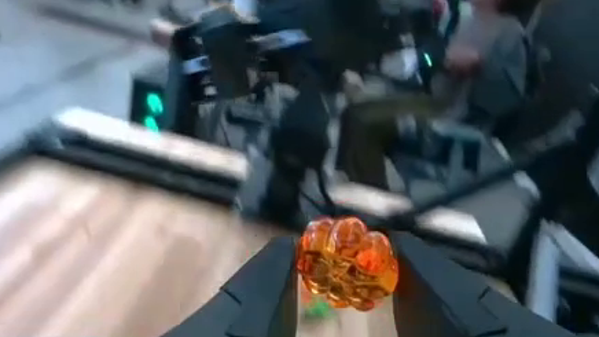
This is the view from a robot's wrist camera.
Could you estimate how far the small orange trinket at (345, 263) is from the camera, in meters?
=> 0.096 m.
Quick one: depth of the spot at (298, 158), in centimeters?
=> 60.3 cm.
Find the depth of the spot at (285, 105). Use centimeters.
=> 58.1 cm.
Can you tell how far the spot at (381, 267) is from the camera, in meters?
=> 0.096 m.
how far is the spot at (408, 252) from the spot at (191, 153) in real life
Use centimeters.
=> 68.2 cm.
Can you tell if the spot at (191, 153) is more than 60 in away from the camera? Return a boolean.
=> False
